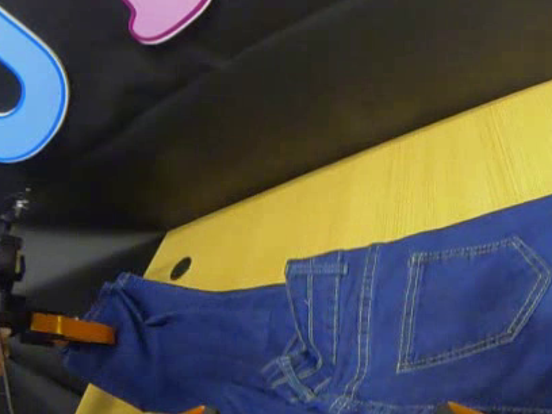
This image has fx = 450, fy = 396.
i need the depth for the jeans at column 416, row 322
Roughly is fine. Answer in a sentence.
The estimated depth of the jeans at column 416, row 322 from the camera is 308 millimeters.

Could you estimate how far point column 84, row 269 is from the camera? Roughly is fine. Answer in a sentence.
Point column 84, row 269 lies at roughly 826 millimeters from the camera.

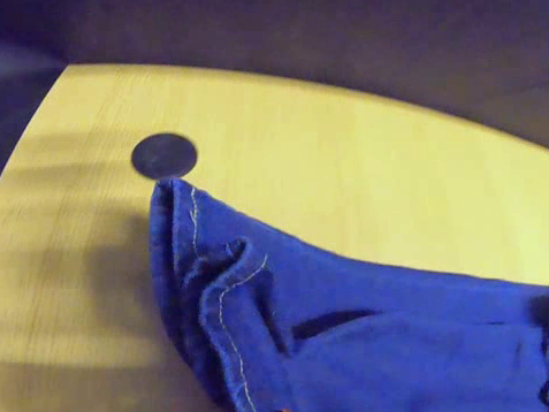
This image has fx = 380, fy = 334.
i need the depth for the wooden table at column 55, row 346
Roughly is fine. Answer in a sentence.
The estimated depth of the wooden table at column 55, row 346 from the camera is 189 millimeters.

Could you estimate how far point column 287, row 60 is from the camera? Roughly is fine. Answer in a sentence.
Point column 287, row 60 lies at roughly 338 millimeters from the camera.

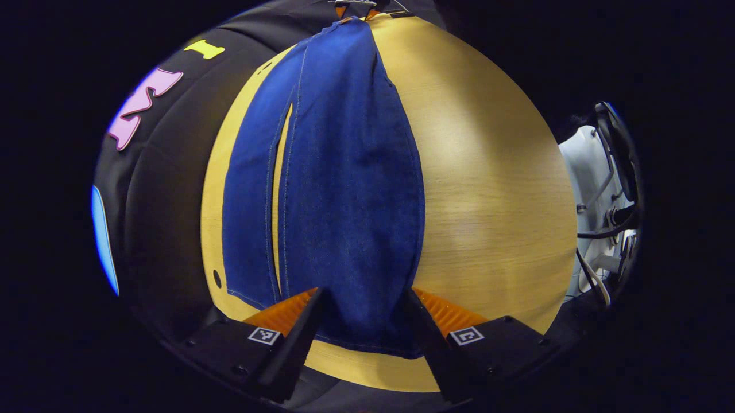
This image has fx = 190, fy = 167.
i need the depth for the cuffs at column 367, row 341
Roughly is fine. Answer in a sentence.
The estimated depth of the cuffs at column 367, row 341 from the camera is 119 millimeters.

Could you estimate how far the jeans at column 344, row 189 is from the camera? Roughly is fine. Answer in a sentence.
The jeans at column 344, row 189 lie at roughly 142 millimeters from the camera.

